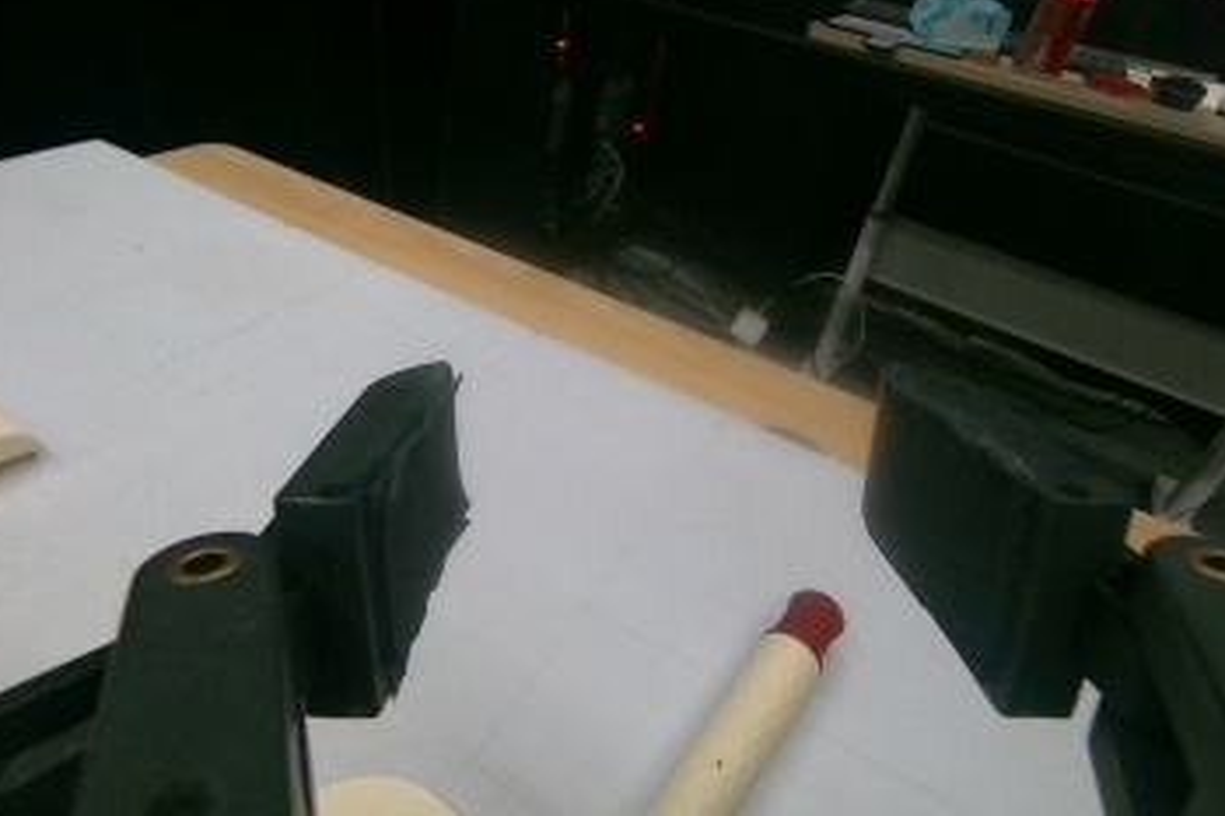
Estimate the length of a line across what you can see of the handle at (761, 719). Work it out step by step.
Physical size ≈ 2.2 cm
Endpoints: (721, 694), (783, 734)
Size in the image = √((783 - 721)² + (734 - 694)²) = 74 px
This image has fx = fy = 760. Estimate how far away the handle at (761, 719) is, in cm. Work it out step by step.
Distance from the camera = focal length × physical size / size in the image = 760 × 2.2 / 74 = 22.6 cm
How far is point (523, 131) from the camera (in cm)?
151.2
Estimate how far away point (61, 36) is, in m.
1.08
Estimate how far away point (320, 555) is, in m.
0.07
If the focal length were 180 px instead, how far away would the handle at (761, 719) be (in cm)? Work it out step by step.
Distance from the camera = focal length × physical size / size in the image = 180 × 2.2 / 74 = 5.4 cm
